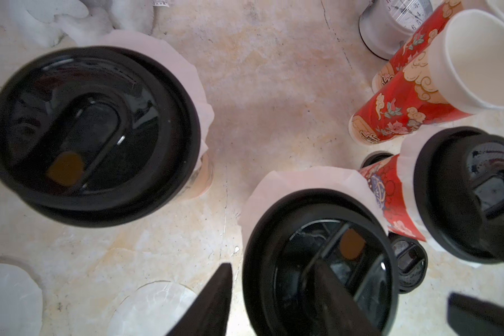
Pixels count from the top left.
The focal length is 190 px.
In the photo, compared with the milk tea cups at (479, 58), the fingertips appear lower.
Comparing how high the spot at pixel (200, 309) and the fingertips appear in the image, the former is lower.
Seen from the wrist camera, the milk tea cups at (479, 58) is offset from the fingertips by 20.3cm to the right.
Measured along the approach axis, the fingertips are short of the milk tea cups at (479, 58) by 14.7cm.
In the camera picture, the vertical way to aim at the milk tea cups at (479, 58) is up.
